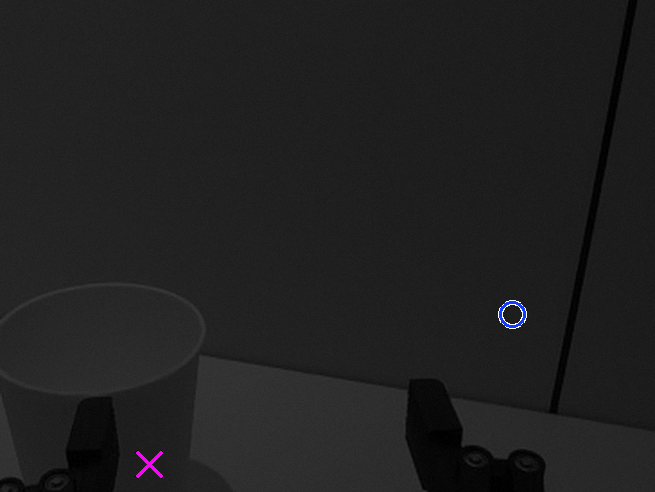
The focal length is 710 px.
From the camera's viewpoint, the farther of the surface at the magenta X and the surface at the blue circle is the surface at the blue circle.
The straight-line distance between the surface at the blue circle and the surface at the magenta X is 23.1 cm.
